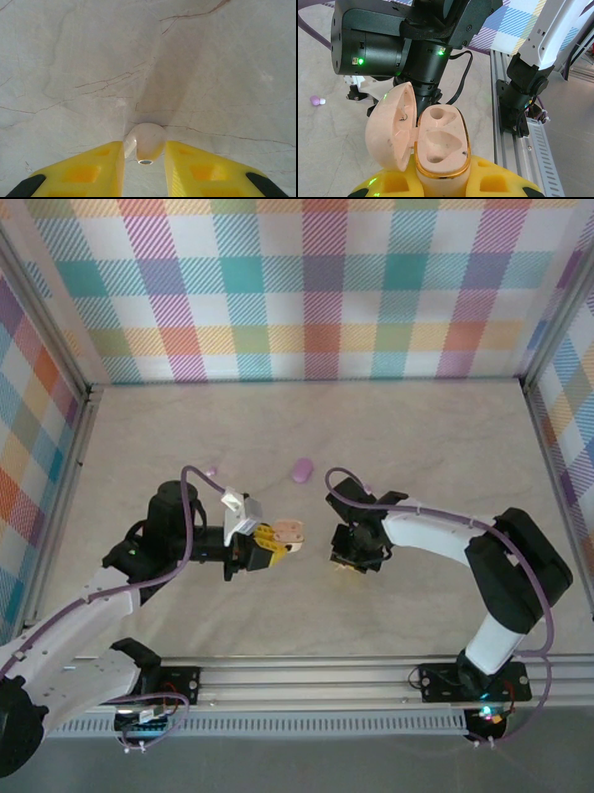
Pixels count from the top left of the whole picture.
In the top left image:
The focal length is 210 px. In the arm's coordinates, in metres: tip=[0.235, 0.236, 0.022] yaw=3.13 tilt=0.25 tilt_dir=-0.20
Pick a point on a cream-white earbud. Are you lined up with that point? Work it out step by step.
Cream-white earbud: at (145, 137)
Going straight down, the gripper lands at: (146, 145)
Gap right in the image: about -0.001 m
Gap up in the image: about 0.002 m
Image right, in the arm's axes = (cos(yaw), sin(yaw)) = (cos(3.13), sin(3.13)) = (-1.000, 0.012)
Image up, in the arm's axes = (-sin(yaw), cos(yaw)) = (-0.012, -1.000)
Move = gap right * image right + gap up * image up = -0.001 * (-1.000, 0.012) + 0.002 * (-0.012, -1.000) = (0.001, -0.002) m
Target = tip + move = (0.235, 0.236) + (0.001, -0.002) = (0.236, 0.234) m
Distance to move = sqrt(0.001^2 + (-0.002)^2) = 0.002 m
Lined up (within 0.02 m)? 0.002 < 0.02, so yes
